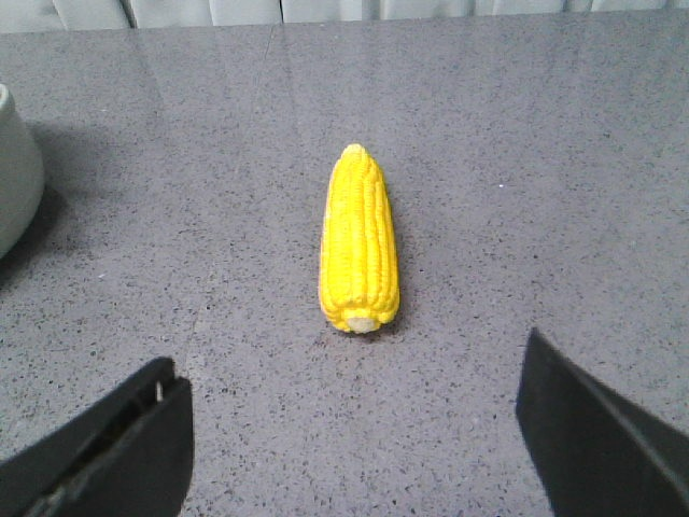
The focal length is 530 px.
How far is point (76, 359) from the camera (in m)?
0.342
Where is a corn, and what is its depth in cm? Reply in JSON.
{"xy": [360, 285], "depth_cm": 31.8}
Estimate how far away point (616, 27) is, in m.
0.637
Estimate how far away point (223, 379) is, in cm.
32.8
